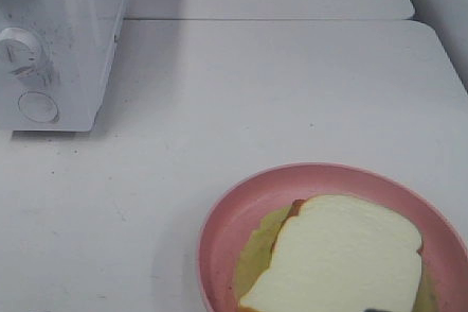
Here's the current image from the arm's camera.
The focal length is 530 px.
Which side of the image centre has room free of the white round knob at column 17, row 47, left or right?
right

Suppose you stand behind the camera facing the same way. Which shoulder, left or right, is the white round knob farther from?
right

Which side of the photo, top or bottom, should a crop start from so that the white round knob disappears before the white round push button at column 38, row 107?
top

